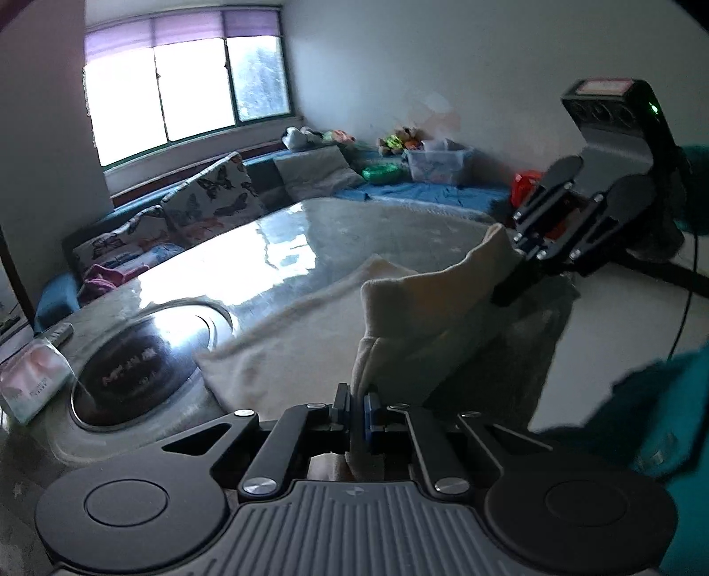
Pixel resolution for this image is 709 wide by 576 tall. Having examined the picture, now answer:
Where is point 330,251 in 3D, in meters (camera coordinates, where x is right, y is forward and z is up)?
(-0.041, 0.535, 0.100)

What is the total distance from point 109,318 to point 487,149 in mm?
2311

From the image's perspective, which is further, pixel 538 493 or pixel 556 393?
pixel 556 393

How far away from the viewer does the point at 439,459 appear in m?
0.073

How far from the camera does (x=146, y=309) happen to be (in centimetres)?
45.5

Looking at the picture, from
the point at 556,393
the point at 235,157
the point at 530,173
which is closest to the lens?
the point at 556,393

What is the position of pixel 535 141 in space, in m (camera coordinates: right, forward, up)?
(1.162, 1.679, 1.101)

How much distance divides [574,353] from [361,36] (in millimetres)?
2747

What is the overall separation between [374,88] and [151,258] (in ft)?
6.983

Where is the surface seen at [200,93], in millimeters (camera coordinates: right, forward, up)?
(-1386, 2207, 1947)

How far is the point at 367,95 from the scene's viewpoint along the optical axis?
2.330 m

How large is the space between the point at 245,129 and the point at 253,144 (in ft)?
0.563

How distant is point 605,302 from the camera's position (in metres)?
1.545

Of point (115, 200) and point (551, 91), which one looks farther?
point (115, 200)

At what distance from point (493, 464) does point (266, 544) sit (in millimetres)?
54

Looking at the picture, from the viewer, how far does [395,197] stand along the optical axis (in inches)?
75.17

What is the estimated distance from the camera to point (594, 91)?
170mm

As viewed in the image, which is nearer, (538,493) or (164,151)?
(538,493)

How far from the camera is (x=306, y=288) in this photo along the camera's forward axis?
0.436 m

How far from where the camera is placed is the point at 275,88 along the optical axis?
2.711m

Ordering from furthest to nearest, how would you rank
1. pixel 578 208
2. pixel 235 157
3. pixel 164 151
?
pixel 164 151, pixel 235 157, pixel 578 208

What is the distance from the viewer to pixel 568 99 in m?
0.200

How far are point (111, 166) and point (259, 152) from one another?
1287mm
